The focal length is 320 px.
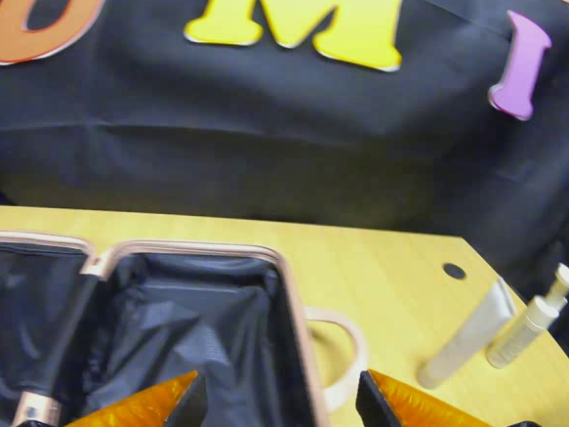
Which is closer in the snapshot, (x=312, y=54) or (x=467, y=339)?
(x=467, y=339)

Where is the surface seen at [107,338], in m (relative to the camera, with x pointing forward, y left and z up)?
(0.251, 0.181, -0.137)

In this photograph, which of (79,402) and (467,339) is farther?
(467,339)

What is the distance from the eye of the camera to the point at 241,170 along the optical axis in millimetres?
547

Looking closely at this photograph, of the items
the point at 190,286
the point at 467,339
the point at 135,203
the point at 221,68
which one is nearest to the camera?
the point at 467,339

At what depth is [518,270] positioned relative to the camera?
0.74m

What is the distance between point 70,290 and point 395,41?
0.64 meters

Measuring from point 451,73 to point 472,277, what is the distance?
1.549ft

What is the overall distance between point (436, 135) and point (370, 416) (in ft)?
1.98

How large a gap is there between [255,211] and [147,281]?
0.28 m

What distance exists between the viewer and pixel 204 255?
371 millimetres

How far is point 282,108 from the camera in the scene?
499 millimetres

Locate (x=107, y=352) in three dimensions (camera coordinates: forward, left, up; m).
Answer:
(0.241, 0.179, -0.150)

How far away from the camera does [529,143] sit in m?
0.58

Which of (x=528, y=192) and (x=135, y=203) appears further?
(x=528, y=192)

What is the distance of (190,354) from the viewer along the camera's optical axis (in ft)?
0.90

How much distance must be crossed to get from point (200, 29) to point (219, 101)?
0.493 feet

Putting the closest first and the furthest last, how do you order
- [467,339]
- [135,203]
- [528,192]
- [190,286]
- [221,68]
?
1. [467,339]
2. [190,286]
3. [221,68]
4. [135,203]
5. [528,192]

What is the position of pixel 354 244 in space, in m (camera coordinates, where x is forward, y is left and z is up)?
(0.569, -0.133, -0.066)

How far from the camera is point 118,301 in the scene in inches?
11.56

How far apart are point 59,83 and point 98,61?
8.8 centimetres

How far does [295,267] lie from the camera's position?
472mm

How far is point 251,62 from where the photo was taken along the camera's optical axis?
0.45 meters
